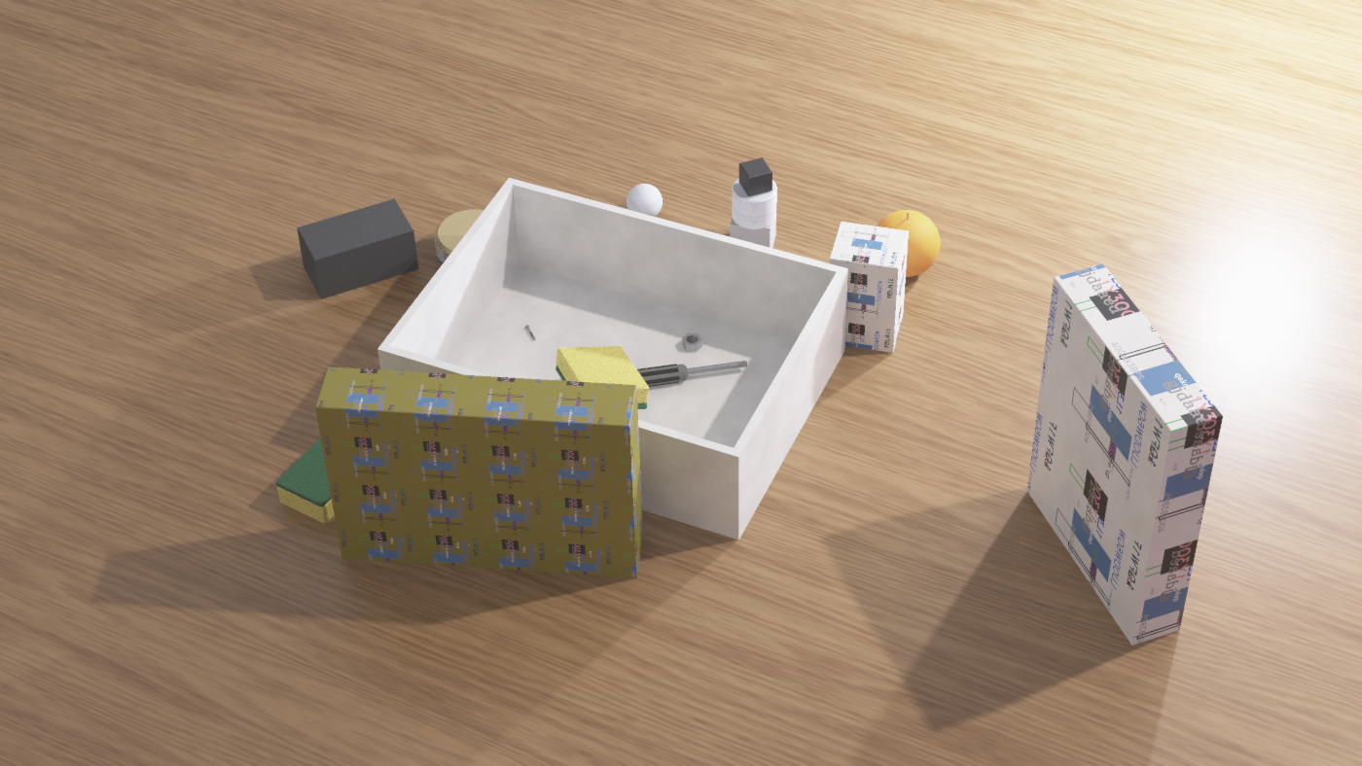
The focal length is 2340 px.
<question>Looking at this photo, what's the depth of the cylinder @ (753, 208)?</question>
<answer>2.61 m.</answer>
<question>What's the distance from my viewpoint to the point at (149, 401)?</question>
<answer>2.51 m.</answer>
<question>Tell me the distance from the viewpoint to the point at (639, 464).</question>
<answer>2.28 m.</answer>
